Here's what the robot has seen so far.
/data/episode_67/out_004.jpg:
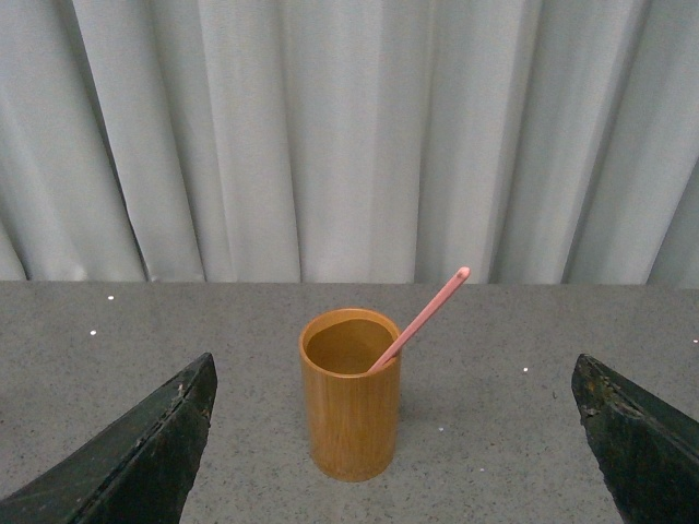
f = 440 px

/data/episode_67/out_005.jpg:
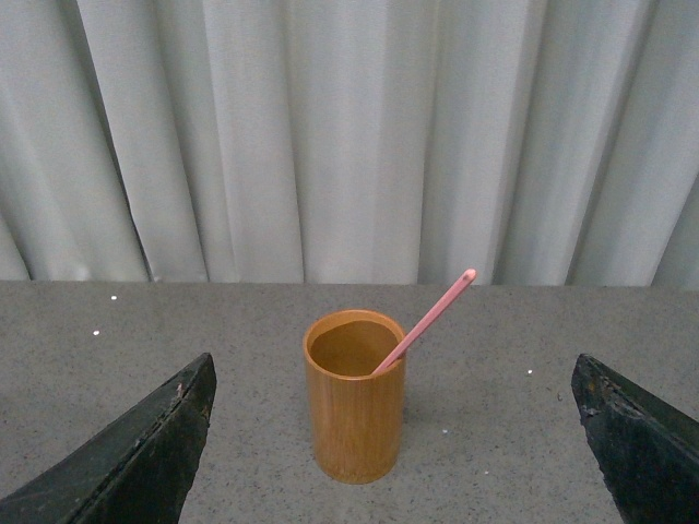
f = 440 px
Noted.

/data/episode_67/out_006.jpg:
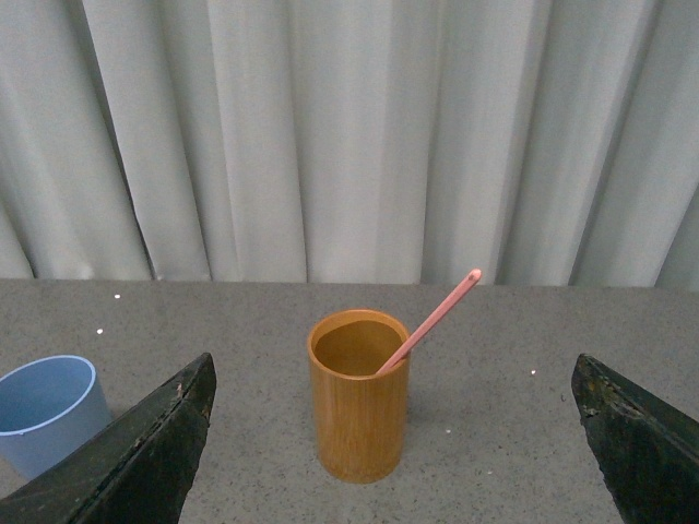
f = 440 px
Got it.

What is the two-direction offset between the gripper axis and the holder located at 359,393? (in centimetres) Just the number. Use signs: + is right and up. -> (-0.2, -16.9)
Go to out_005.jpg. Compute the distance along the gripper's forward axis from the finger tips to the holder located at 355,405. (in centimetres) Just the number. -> 15.4
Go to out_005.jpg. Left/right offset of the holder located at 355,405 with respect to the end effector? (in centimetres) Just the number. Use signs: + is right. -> -0.4
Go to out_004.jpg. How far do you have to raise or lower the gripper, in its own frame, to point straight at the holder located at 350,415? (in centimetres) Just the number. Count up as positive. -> -19.5
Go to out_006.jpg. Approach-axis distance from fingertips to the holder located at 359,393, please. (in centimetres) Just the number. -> 15.3
